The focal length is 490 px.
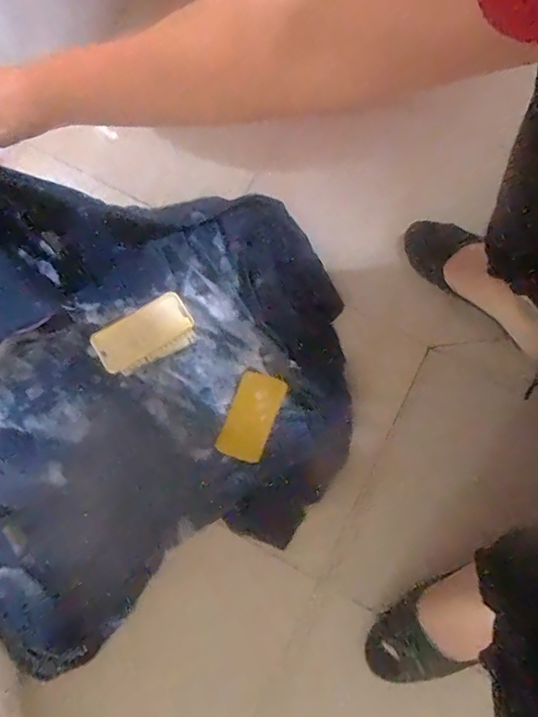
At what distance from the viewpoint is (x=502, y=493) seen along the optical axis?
1.692 ft

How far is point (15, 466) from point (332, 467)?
0.34 meters

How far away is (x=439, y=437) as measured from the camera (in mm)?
547

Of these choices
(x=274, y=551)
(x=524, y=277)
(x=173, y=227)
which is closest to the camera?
(x=524, y=277)

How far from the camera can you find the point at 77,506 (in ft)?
1.71

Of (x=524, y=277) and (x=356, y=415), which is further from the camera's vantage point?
(x=356, y=415)

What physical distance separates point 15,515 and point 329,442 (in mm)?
344

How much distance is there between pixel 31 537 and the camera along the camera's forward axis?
0.51 meters

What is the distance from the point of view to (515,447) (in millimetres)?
527

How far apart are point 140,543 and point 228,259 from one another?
1.119 ft

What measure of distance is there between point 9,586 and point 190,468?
0.21 metres

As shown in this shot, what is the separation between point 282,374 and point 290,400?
0.03m

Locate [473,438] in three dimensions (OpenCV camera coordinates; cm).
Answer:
(22.7, 8.9, 54.0)

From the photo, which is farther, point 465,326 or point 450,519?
point 465,326

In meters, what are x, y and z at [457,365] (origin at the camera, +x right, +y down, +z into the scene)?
(0.223, 0.008, 0.575)

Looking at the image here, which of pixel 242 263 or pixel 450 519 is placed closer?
pixel 450 519

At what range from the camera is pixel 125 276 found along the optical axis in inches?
21.86

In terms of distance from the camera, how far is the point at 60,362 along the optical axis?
1.865 feet

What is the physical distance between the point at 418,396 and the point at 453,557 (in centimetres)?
17.3

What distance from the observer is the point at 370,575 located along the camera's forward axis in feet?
1.69

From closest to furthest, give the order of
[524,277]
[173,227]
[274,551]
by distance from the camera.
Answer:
[524,277]
[274,551]
[173,227]

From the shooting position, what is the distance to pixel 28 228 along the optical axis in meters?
0.45

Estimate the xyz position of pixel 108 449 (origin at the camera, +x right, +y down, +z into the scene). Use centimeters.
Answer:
(-17.9, 10.2, 54.1)
